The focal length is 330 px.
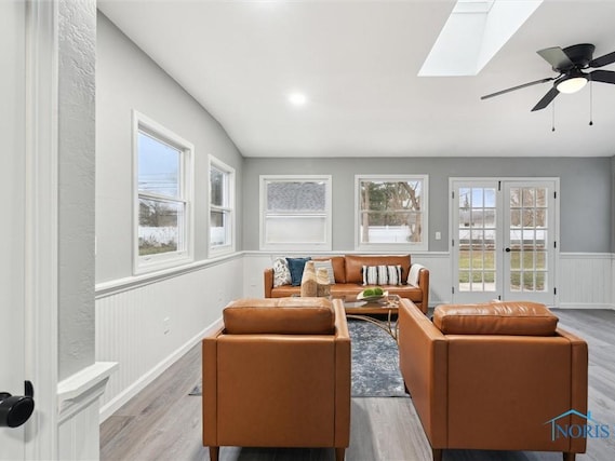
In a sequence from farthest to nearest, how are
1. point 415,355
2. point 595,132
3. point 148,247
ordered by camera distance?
1. point 595,132
2. point 148,247
3. point 415,355

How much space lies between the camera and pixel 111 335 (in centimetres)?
221

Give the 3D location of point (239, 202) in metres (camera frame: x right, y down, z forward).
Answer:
(-1.07, -0.45, 5.27)

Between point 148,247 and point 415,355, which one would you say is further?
point 148,247

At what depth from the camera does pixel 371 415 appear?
7.09ft

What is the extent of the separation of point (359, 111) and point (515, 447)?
11.4 ft

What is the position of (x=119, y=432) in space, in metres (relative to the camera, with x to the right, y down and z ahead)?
(-1.13, 1.21, 2.03)

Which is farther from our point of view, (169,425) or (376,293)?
(376,293)

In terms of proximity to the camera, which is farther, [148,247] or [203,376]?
[148,247]

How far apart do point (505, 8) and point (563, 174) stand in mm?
3509

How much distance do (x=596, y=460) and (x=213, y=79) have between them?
3931 mm

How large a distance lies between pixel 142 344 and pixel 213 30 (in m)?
2.44

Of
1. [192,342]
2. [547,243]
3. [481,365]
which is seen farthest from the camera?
[547,243]

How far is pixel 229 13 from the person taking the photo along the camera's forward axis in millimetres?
2341

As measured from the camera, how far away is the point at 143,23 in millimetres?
2355

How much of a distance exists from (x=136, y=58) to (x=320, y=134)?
256cm

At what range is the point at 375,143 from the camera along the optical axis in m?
4.85

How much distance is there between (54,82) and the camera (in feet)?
2.50

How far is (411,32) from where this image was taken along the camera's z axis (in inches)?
99.9

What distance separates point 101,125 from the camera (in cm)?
215

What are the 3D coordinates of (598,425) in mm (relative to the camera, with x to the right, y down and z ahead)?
(1833, 1232, 2004)

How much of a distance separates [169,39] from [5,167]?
2.35 meters

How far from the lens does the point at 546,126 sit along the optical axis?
421cm
